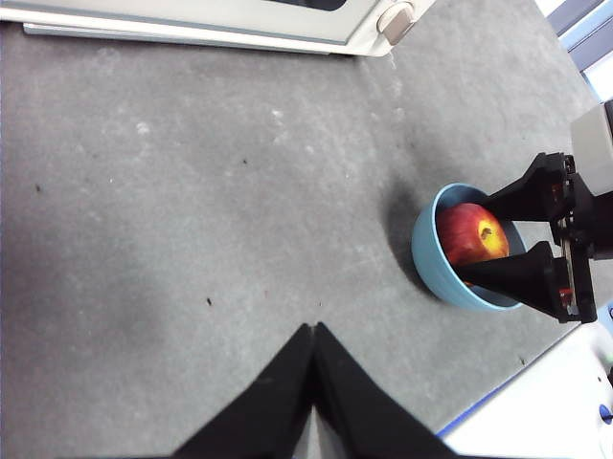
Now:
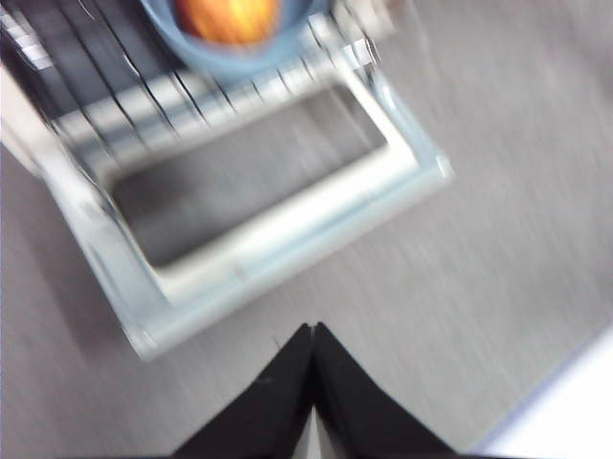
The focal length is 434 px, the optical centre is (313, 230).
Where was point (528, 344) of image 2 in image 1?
[450, 370]
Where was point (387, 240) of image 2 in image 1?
[341, 234]
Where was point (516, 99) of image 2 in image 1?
[460, 158]
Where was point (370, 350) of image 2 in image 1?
hidden
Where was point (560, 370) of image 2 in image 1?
[474, 402]
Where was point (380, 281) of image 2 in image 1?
[328, 270]
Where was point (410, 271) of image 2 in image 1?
[357, 269]
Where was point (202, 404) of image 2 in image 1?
[100, 346]
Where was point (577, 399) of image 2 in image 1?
[486, 434]
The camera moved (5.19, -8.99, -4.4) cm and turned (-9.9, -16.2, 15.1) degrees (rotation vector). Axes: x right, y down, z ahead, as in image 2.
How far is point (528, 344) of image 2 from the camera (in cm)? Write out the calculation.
In image 1: (450, 370)
Lens distortion: small
With the camera's turn undone = (450, 370) rotated by (9.9, 16.2, -15.1) degrees = (621, 244)
Disparity in y = 244 − 344 = -100 px
Pixels from centre = 244 − 230 = 14 px
Depth = (focal length × move down − pixels from centre × move ahead) ÷ disparity = (434 × (-8.99) − 14 × (-4.4)) ÷ (-100) = (-3901.66 − (-61.6)) ÷ (-100) = -3840.06 ÷ (-100) = 38.4 cm
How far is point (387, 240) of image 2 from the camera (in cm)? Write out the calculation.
In image 1: (341, 234)
Lens distortion: small
With the camera's turn undone = (341, 234) rotated by (9.9, 16.2, -15.1) degrees = (460, 132)
Disparity in y = 132 − 240 = -108 px
Pixels from centre = 132 − 230 = -98 px
Depth = (focal length × move down − pixels from centre × move ahead) ÷ disparity = (434 × (-8.99) − (-98) × (-4.4)) ÷ (-108) = (-3901.66 − 431.2) ÷ (-108) = -4332.86 ÷ (-108) = 40.1 cm
